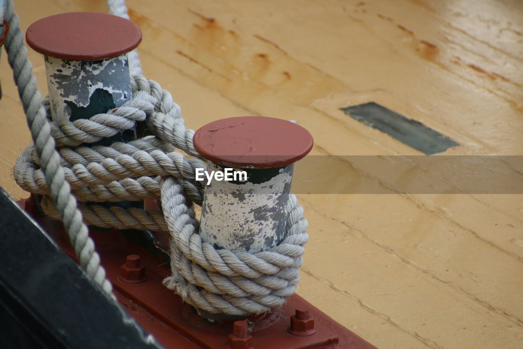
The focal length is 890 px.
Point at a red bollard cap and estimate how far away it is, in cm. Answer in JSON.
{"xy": [253, 141], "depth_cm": 149.4}
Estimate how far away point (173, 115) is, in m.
1.763
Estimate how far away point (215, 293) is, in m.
1.536
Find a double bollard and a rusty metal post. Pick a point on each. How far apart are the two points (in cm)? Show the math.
Double bollard: at (220, 142), depth ≈ 149.1 cm
Rusty metal post: at (262, 185), depth ≈ 148.9 cm
Offset across the image ≈ 10.0 cm
Depth offset = 149.1 - 148.9 = 0.2 cm
Straight-line distance = √(offset across the image² + depth offset²) = √(10.0² + 0.2²) = 10.0 cm
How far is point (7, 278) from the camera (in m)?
1.218
